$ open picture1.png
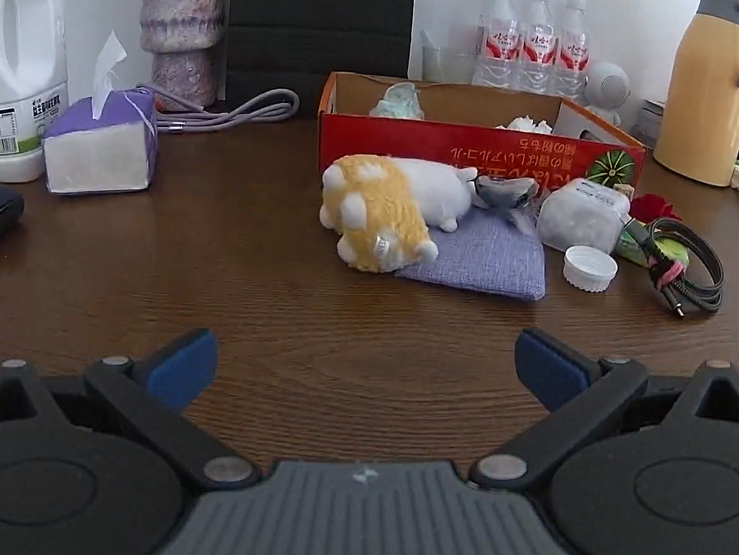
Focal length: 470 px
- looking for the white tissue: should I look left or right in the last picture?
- Left.
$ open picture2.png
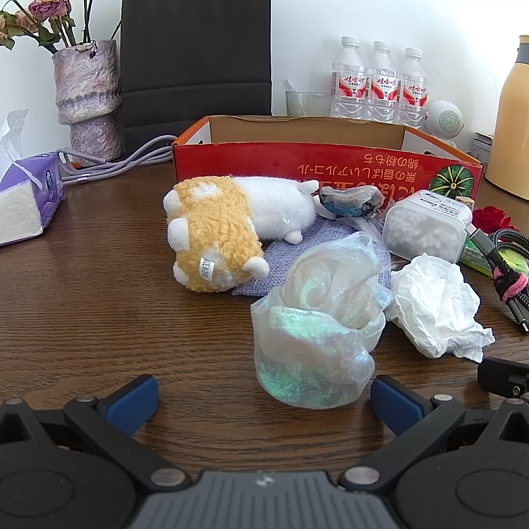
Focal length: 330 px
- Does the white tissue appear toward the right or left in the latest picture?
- Right.
